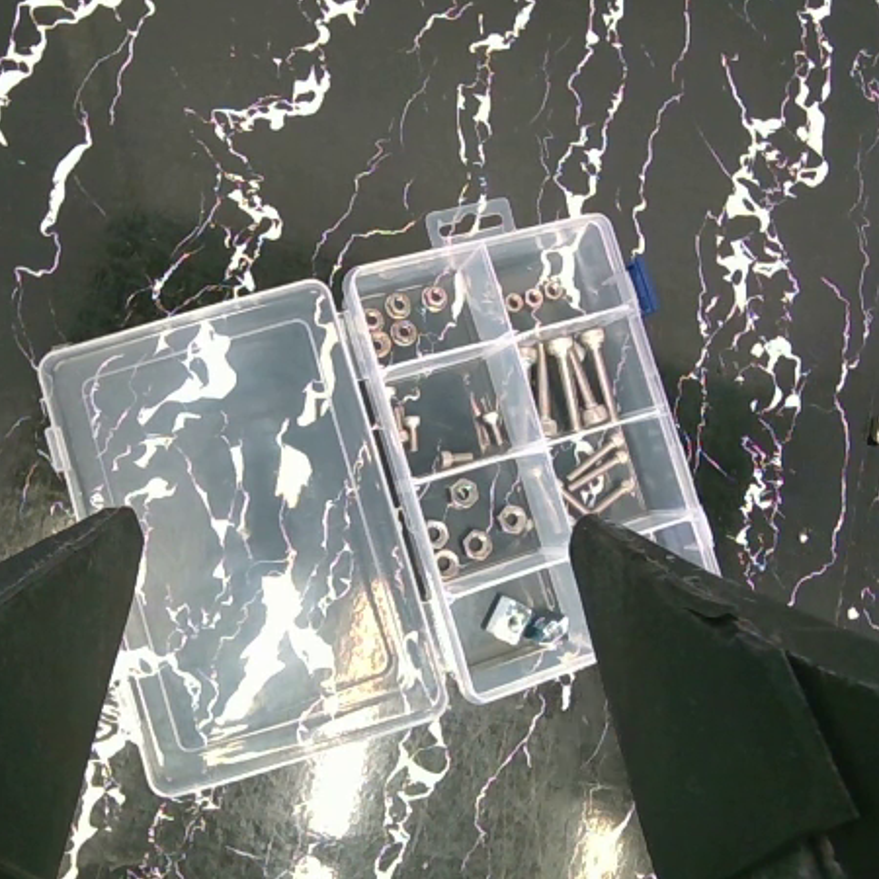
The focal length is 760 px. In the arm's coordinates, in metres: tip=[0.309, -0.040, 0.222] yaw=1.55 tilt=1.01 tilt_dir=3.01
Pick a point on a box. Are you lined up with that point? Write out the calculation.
Box: at (292, 635)
Going straight down, the gripper lands at: (279, 539)
Gap right in the picture ≈ 0.008 m
Gap up in the picture ≈ -0.045 m
Picture right, in the arm's axes = (cos(yaw), sin(yaw)) = (cos(1.55), sin(1.55)) = (0.021, 1.000)
Picture up, in the arm's axes = (-sin(yaw), cos(yaw)) = (-1.000, 0.021)
Move = gap right × picture right + gap up × picture up = 0.008 × (0.021, 1.000) + (-0.045) × (-1.000, 0.021) = (0.045, 0.007) m
New position = tip + move = (0.309, -0.040) + (0.045, 0.007) = (0.354, -0.033) m
Length of the move = √(0.045² + 0.007²) = 0.046 m
Lined up (within 0.02 m)? 0.046 ≥ 0.02, so no
